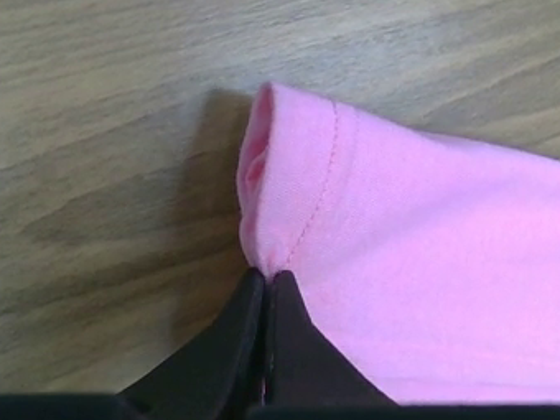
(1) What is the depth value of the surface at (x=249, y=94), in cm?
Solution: 17.5 centimetres.
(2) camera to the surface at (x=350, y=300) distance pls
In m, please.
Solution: 0.182 metres.
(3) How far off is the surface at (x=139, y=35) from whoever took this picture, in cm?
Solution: 16.3 centimetres.
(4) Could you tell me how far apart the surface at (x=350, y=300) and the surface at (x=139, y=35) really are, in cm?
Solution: 9.1 centimetres.
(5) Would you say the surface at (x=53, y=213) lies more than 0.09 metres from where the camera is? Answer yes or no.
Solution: Yes.
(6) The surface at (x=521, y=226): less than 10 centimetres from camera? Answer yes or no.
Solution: No.
